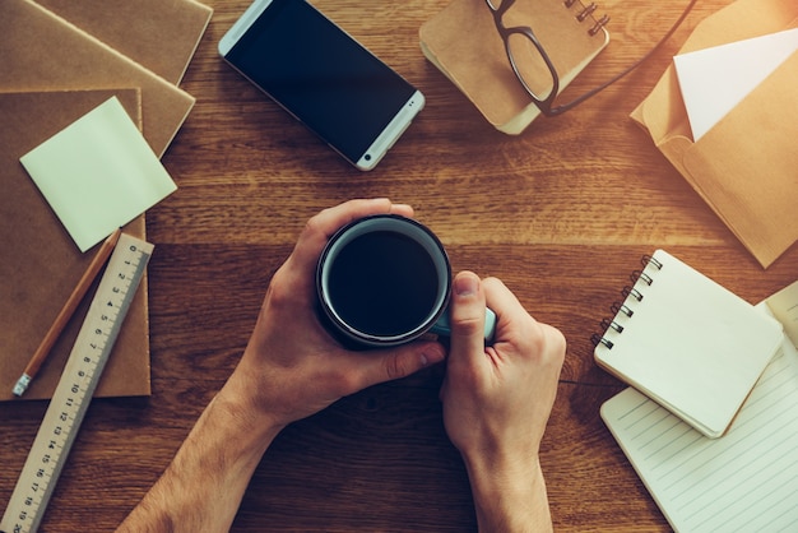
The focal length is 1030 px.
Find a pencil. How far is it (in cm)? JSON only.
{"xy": [66, 313], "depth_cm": 69.7}
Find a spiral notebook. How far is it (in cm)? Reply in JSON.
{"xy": [687, 343], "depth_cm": 69.3}
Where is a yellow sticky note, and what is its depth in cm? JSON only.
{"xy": [98, 174], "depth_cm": 71.2}
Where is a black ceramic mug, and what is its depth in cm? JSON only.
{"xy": [385, 283], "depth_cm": 58.8}
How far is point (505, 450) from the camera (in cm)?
66.7
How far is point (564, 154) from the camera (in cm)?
71.0
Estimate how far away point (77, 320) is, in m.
0.704
